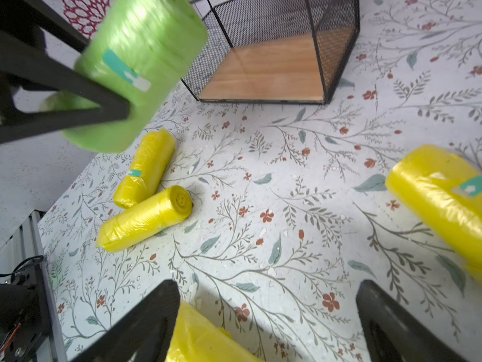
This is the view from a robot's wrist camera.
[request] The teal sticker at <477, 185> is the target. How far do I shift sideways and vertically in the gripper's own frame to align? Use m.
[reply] right by 0.143, then up by 0.021
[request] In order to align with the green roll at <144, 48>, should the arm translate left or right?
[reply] left
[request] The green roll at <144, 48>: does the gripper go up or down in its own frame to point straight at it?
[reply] up
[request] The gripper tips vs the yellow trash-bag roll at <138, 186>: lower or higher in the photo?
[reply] lower
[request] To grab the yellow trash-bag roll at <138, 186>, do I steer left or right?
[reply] left
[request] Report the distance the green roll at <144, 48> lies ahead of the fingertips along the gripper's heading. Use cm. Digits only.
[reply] 10.0
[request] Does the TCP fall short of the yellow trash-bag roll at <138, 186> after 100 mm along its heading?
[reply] yes
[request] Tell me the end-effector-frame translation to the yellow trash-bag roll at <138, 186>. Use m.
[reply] left by 0.208, then down by 0.068, then forward by 0.216
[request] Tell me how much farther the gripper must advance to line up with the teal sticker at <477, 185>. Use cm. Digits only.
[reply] 6.0
